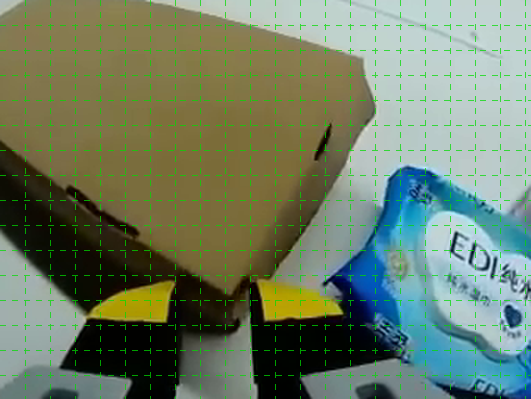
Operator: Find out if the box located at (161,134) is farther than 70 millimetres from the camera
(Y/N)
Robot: Y.
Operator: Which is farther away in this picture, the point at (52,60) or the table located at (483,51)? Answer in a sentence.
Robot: The table located at (483,51) lies farther out.
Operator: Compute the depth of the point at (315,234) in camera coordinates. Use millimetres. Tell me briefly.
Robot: 232 millimetres, roughly.
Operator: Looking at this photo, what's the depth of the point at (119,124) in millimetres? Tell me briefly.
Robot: Approximately 152 millimetres.
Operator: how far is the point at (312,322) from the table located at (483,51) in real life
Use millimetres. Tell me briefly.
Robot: 448 millimetres or so.
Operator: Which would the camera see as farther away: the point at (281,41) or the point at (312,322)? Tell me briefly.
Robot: Farther: the point at (281,41)
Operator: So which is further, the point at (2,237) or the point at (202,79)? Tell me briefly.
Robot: Probably the point at (2,237).
